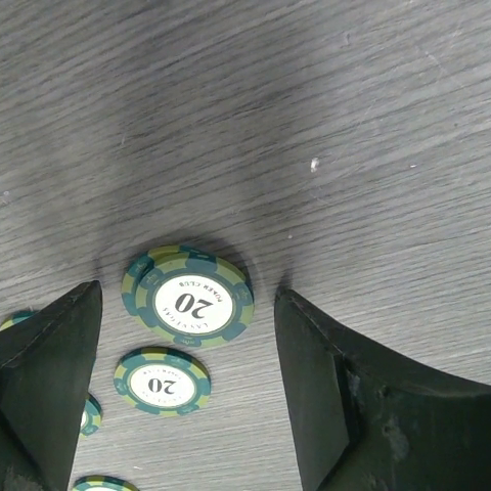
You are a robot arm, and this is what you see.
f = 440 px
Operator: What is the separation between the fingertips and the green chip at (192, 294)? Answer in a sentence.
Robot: The green chip at (192, 294) lies roughly 3 mm from the fingertips.
